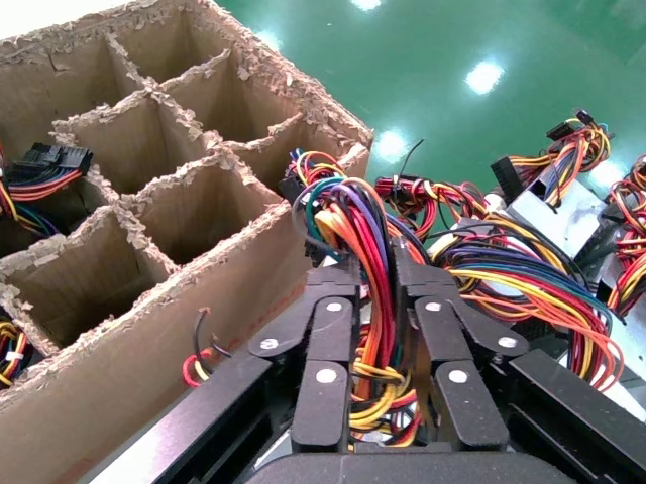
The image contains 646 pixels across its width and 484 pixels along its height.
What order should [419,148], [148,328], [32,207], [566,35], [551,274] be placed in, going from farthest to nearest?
[566,35] > [419,148] > [32,207] > [148,328] > [551,274]

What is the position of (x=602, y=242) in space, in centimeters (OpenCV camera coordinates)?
(22.7, 0.0, 34.4)

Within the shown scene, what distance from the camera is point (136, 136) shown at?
41.4 cm

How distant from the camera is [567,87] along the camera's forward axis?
222.8 cm

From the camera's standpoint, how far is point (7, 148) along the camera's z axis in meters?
0.420

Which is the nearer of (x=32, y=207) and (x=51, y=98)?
(x=32, y=207)

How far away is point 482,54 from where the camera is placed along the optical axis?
7.270ft

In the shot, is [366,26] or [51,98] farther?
[366,26]

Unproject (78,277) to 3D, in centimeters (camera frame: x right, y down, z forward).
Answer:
(-19.3, 2.8, 35.5)

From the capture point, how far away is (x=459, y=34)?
225.7 centimetres

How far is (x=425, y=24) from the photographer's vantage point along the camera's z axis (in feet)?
7.353

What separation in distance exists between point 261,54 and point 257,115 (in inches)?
2.62

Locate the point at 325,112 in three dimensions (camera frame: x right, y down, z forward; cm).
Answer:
(0.3, -11.5, 39.3)

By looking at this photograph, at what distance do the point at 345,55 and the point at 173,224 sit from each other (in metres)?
1.821

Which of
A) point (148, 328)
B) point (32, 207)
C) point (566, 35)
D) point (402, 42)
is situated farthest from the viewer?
point (566, 35)

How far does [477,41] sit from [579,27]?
796mm

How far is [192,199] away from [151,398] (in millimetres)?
175

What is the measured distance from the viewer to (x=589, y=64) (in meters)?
2.378

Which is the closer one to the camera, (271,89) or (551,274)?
(551,274)

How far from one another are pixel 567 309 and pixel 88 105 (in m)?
0.462

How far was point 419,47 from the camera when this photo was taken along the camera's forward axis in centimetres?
214.2

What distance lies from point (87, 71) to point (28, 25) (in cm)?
46.6

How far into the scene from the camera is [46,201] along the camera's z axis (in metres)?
0.382
